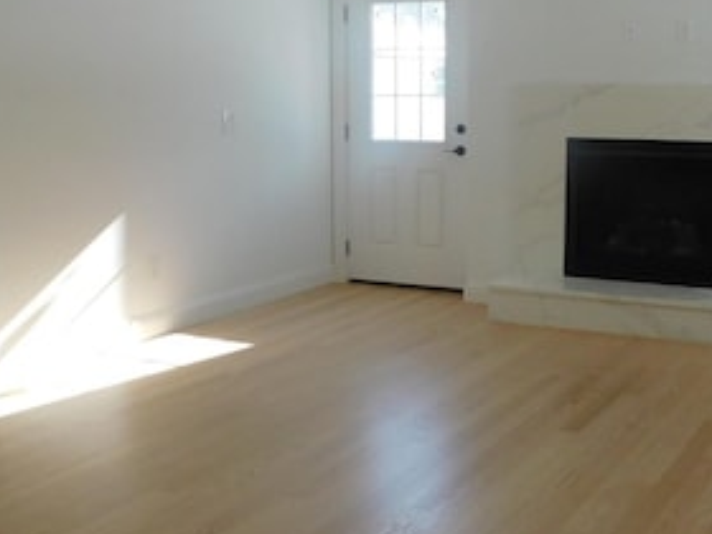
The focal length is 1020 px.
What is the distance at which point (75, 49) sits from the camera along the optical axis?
504 cm

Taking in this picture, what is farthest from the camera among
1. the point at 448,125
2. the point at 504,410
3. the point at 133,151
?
the point at 448,125

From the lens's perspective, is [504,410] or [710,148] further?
[710,148]

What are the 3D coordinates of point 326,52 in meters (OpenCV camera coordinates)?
(-0.19, -1.45, 6.91)

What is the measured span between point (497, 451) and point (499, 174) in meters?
2.76

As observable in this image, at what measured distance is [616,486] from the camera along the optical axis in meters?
3.44

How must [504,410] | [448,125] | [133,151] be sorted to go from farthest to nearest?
[448,125] > [133,151] > [504,410]

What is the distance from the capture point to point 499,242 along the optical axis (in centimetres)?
629

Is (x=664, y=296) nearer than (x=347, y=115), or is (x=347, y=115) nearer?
(x=664, y=296)

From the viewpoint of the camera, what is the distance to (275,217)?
662 cm

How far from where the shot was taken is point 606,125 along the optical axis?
5761 mm

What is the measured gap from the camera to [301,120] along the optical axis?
6.76 metres

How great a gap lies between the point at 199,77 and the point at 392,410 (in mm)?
2498

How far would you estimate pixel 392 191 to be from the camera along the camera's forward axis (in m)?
6.94

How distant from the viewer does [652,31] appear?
562 cm

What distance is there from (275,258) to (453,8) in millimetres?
1962

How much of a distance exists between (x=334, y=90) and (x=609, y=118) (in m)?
2.05

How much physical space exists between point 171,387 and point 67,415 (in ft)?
1.67

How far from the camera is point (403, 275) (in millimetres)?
6999

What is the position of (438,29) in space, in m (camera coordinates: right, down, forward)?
(0.54, -1.54, 6.58)

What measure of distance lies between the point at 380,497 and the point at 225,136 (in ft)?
10.5

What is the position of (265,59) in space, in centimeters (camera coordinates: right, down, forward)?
(-55, -129, 638)

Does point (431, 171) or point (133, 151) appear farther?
point (431, 171)
